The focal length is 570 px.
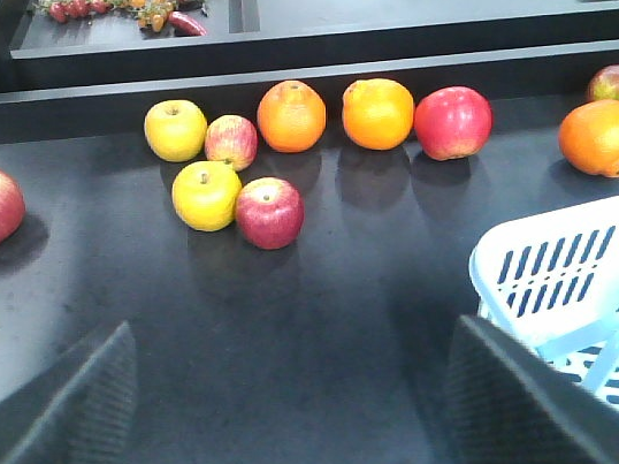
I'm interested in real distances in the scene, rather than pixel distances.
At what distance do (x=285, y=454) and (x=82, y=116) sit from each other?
51.9 cm

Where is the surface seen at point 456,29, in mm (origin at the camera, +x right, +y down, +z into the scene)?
(215, -298, 841)

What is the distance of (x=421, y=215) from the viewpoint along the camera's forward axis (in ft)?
2.226

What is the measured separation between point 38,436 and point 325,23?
969 millimetres

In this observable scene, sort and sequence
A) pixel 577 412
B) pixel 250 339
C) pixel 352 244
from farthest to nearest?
pixel 352 244, pixel 250 339, pixel 577 412

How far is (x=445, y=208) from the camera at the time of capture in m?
0.687

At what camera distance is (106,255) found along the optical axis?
645 millimetres

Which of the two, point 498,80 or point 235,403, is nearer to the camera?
point 235,403

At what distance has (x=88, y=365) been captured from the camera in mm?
99

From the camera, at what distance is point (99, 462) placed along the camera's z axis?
0.099m

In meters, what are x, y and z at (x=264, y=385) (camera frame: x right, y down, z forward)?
(-0.043, 0.144, 0.541)

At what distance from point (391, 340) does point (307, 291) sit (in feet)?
0.331

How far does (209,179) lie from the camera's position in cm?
63.7

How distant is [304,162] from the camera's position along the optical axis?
746 millimetres

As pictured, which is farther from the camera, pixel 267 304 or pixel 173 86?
pixel 173 86

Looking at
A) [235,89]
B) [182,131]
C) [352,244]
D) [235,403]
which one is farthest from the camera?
[235,89]

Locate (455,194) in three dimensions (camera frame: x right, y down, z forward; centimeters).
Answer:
(17.8, -4.7, 70.3)

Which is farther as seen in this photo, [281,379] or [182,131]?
[182,131]

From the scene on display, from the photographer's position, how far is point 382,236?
2.161 feet

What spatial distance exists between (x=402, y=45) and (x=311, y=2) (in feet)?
0.814

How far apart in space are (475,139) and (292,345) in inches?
13.10

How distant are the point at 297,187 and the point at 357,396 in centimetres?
28.2

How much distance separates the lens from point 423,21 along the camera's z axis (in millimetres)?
838
